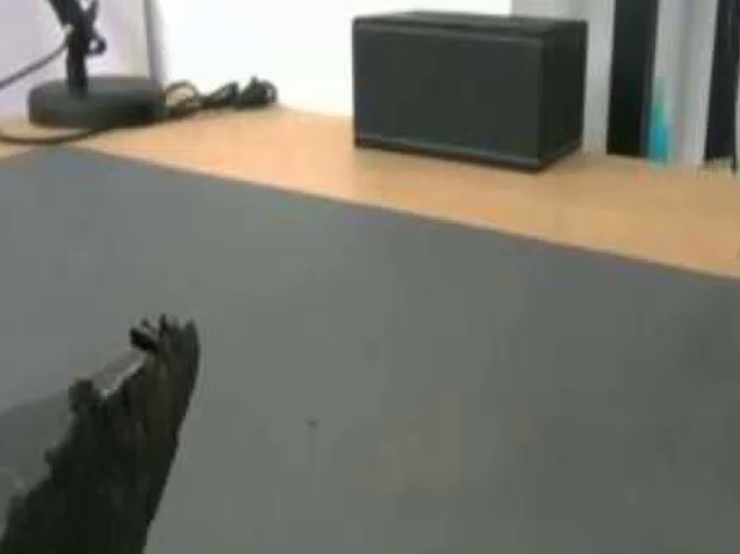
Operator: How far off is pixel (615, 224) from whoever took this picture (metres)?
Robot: Around 0.590 metres.
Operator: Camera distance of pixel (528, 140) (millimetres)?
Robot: I'd say 721 millimetres.
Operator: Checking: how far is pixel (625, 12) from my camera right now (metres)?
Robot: Pixel (625, 12) sits about 0.890 metres away.
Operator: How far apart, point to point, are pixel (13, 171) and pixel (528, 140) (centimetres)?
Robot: roughly 46.0 centimetres
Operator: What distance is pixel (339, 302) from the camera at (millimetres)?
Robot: Close to 482 millimetres.
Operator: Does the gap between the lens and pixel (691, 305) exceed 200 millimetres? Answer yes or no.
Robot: Yes
